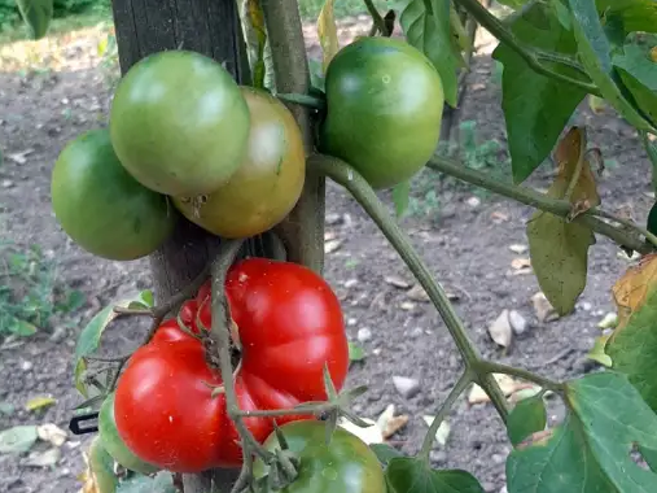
What's the actual width across the green tomato at pixel (x=382, y=109)?
(A) 5.8cm
(B) 11.3cm
-> (A) 5.8cm
How far does the tomato cluster lie from the point of view of this shot?
(A) 101.2cm
(B) 388.3cm
(C) 198.3cm
(D) 51.7cm
-> (D) 51.7cm
Tell me how long the red tomato at pixel (x=265, y=367) is, end to end.
(A) 10.4cm
(B) 3.6cm
(C) 6.1cm
-> (A) 10.4cm
